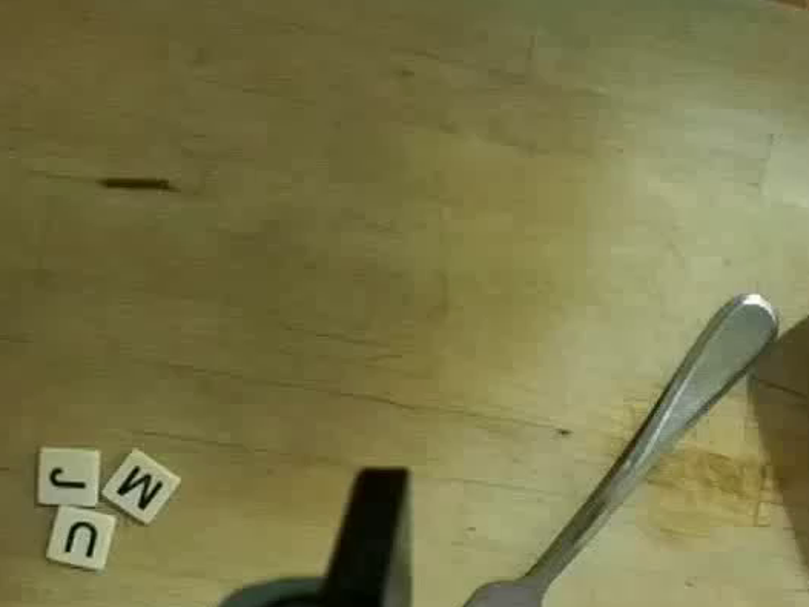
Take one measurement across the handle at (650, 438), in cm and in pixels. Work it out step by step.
True size ~ 13.2 cm
Edges: (527, 584), (766, 301)
Size in pixels = sqrt((766 - 527)**2 + (584 - 301)**2) = 370 px
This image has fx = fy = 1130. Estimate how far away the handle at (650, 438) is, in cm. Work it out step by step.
Distance from the camera = focal length * true size / size in pixels = 1130 * 13.2 / 370 = 40.3 cm
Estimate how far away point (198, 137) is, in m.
0.366
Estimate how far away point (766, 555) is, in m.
0.419
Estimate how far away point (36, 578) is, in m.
0.375
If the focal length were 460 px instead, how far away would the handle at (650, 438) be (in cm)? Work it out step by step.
Distance from the camera = focal length * true size / size in pixels = 460 * 13.2 / 370 = 16.4 cm
